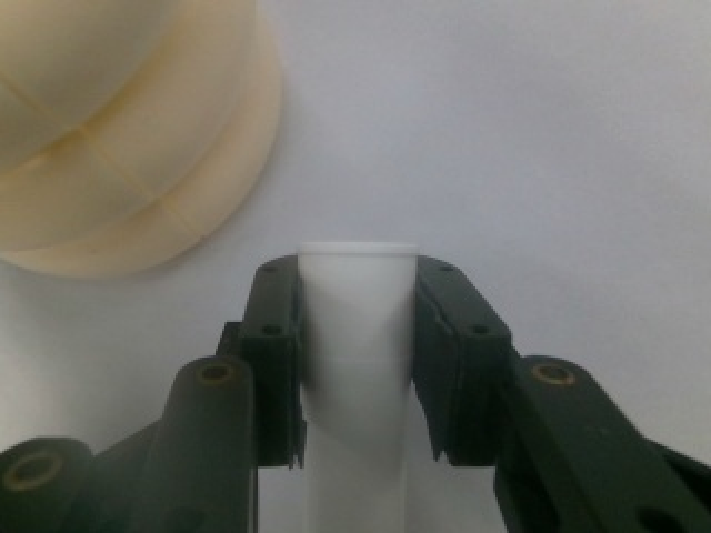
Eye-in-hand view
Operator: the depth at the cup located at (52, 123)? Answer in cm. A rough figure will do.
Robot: 7 centimetres or so.
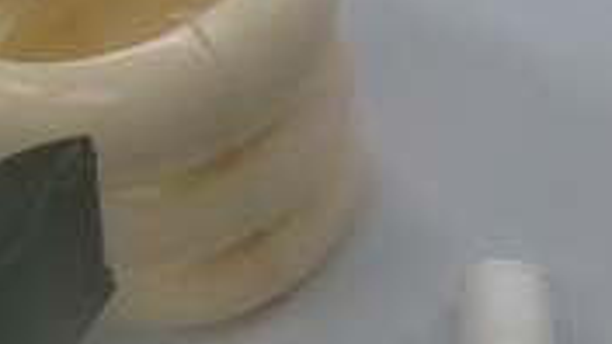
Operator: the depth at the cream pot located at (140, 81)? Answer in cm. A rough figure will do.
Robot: 15 centimetres or so.
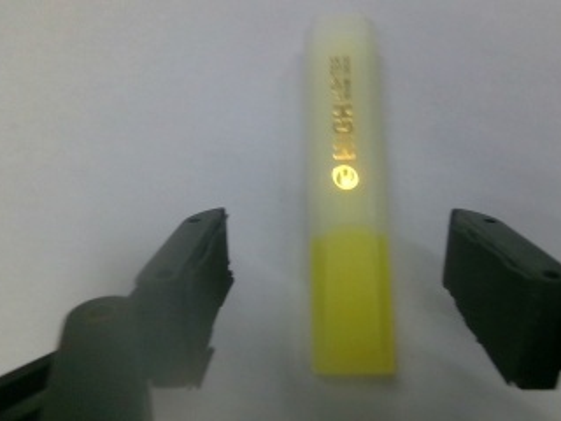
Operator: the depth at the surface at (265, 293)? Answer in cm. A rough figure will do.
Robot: 13 centimetres or so.
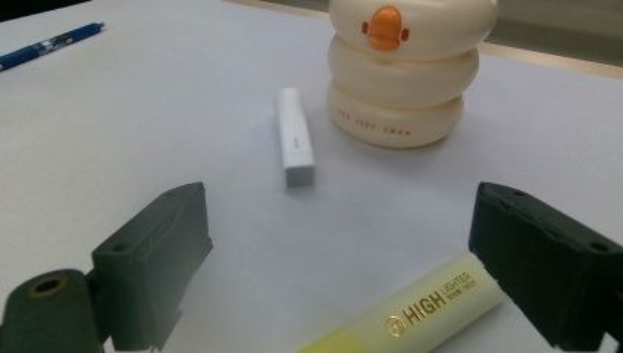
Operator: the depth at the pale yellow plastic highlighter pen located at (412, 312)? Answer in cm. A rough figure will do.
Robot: 13 centimetres or so.
